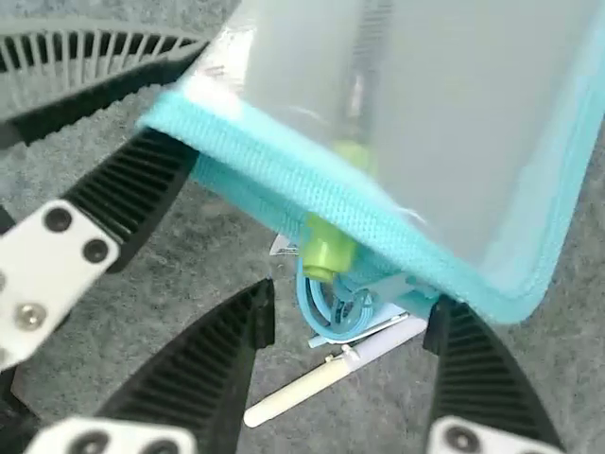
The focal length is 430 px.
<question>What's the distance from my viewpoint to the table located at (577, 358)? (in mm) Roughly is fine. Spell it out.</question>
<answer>Two hundred sixty-three millimetres.</answer>
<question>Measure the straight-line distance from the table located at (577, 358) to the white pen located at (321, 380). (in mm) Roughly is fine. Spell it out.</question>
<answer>One hundred fifty-eight millimetres.</answer>
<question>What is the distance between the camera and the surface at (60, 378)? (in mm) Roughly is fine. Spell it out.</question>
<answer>Two hundred fifty-four millimetres.</answer>
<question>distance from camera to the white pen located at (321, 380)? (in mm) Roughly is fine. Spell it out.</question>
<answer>Two hundred fifty-three millimetres.</answer>
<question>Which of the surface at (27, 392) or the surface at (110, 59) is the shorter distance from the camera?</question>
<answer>The surface at (110, 59).</answer>
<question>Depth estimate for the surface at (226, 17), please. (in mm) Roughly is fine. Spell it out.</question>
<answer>Two hundred six millimetres.</answer>
